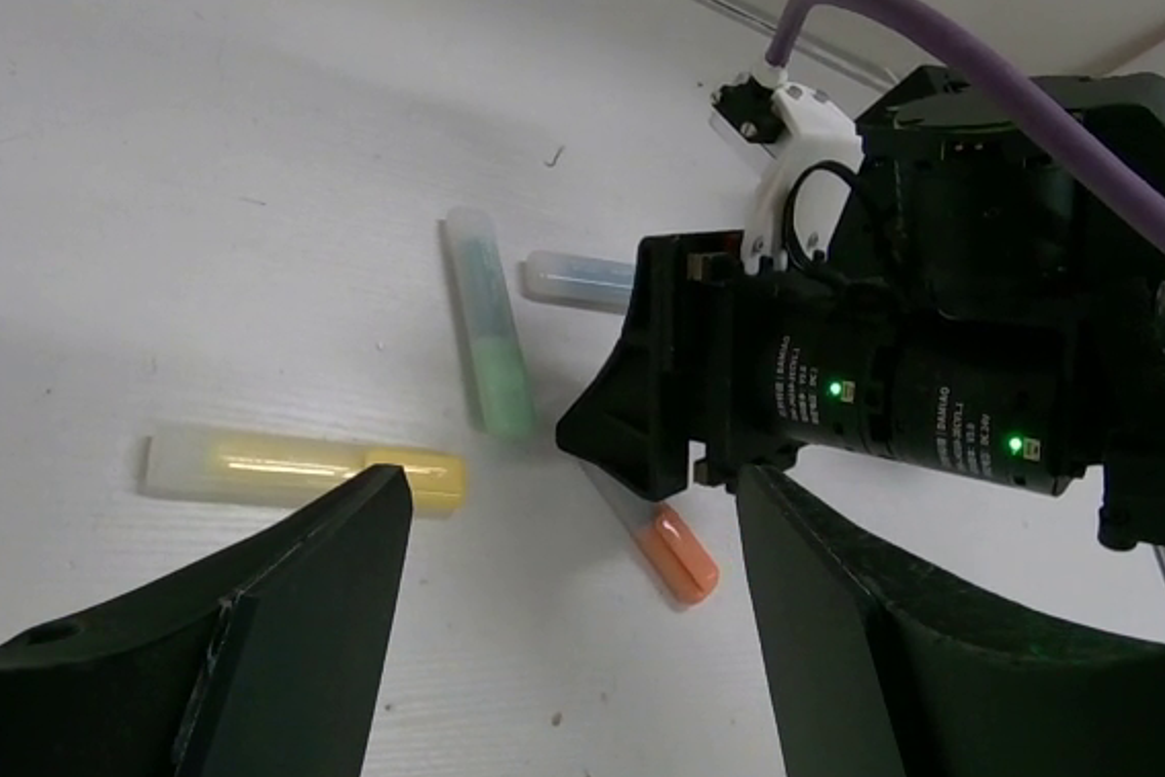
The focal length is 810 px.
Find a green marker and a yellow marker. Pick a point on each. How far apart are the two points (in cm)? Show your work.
Green marker: pixel (470, 236), depth ~ 38.6 cm
Yellow marker: pixel (193, 462), depth ~ 28.6 cm
Difference in the image plane ~ 13.0 cm
Depth difference = 38.6 - 28.6 = 10.0 cm
Straight-line distance = sqrt(difference in the image plane**2 + depth difference**2) = sqrt(13.0**2 + 10.0**2) = 16.4 cm
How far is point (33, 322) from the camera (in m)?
0.28
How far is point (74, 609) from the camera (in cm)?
25.4
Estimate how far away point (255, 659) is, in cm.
8.5
